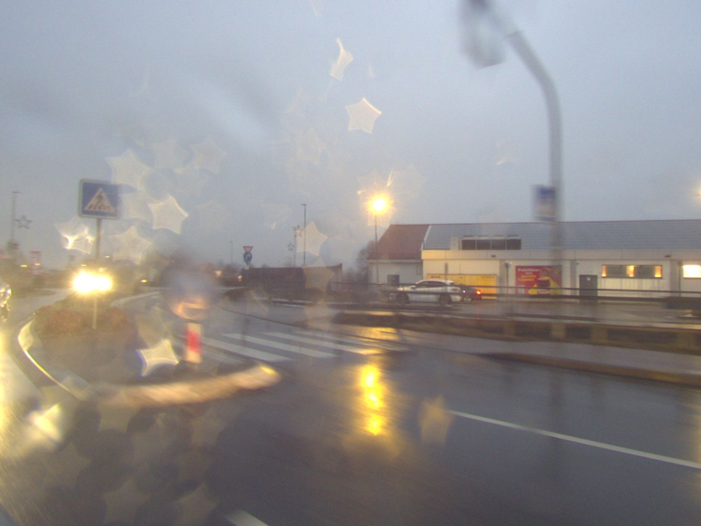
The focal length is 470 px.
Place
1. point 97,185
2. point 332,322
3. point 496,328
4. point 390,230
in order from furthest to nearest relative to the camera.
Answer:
point 390,230, point 332,322, point 496,328, point 97,185

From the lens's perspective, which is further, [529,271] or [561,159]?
[529,271]

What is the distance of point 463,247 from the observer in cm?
4004

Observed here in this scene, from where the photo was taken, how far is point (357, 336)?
41.0ft

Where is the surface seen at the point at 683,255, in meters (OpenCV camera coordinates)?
(24.46, -0.50, 34.60)

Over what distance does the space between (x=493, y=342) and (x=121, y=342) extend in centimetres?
831

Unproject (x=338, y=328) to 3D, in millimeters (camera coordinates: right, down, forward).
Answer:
(-362, 1886, 14054)

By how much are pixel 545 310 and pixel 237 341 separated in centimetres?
2952

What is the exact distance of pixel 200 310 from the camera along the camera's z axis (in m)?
6.07

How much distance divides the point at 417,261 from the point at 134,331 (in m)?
36.0

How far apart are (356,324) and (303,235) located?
3267cm

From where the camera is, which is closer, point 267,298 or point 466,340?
point 267,298

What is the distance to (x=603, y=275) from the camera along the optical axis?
35.9 metres

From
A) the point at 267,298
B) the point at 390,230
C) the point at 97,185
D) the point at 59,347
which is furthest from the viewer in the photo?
the point at 390,230

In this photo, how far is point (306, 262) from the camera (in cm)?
4662

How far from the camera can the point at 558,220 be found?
10.6m

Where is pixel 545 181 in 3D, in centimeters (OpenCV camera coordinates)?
(428, -174, 1036)

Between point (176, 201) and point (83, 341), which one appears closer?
point (83, 341)

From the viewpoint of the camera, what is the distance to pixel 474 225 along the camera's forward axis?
56.0 meters

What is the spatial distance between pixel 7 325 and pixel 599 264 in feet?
120

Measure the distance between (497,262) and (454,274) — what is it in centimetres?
353

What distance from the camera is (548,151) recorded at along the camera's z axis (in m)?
10.4

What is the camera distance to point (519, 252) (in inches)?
1477
